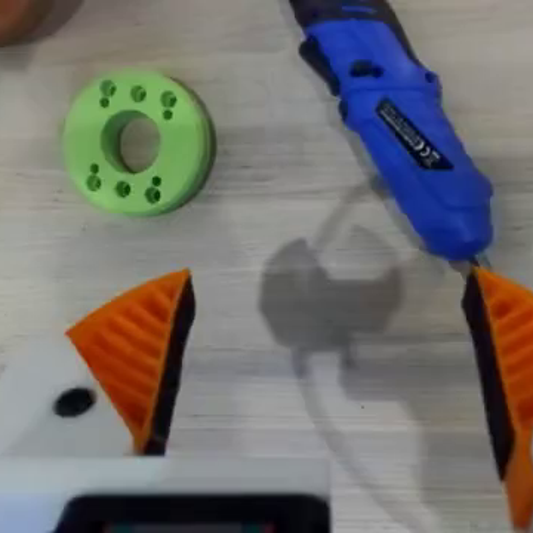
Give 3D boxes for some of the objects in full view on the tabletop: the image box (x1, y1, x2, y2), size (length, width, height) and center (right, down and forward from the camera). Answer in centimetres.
green plastic ring: [64, 71, 215, 216]; [9.1, 8.4, 2.1]; [-7.5, -7.5, 34.2] cm

